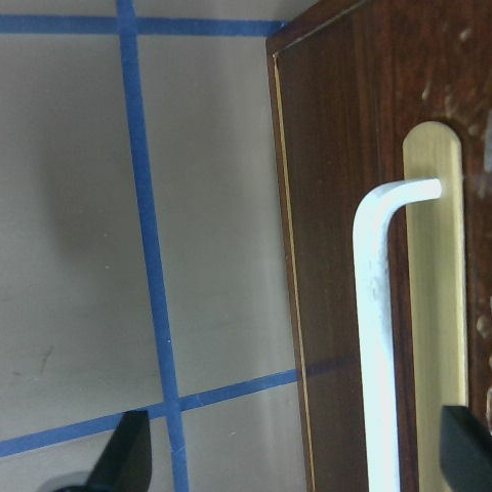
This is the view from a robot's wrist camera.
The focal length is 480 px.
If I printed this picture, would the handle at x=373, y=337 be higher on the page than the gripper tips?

yes

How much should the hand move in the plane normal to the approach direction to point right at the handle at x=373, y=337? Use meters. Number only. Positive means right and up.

0.032, 0.022

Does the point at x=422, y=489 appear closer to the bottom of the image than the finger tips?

yes

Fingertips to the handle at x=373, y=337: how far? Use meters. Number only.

0.043

